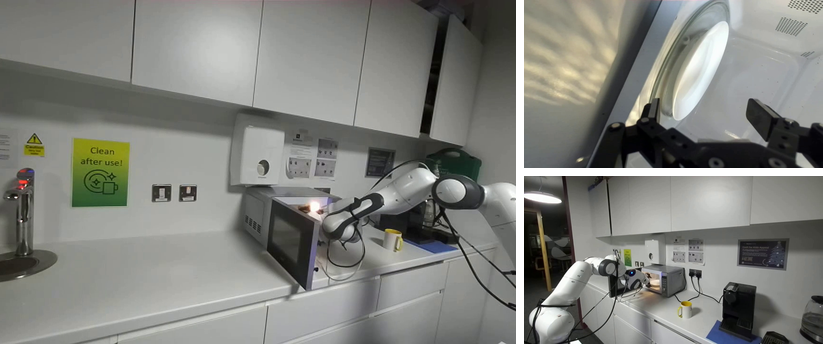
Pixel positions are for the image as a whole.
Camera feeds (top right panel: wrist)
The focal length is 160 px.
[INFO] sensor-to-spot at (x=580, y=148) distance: 21.0 centimeters
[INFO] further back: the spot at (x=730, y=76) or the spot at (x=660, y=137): the spot at (x=730, y=76)
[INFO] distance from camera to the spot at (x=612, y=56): 18.7 centimeters
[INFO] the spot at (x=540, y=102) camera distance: 14.2 centimeters
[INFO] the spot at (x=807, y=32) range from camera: 27.9 centimeters
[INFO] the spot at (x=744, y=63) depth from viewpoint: 40.1 centimeters
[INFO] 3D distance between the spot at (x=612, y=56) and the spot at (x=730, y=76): 31.8 centimeters
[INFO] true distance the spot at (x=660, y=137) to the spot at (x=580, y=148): 17.3 centimeters
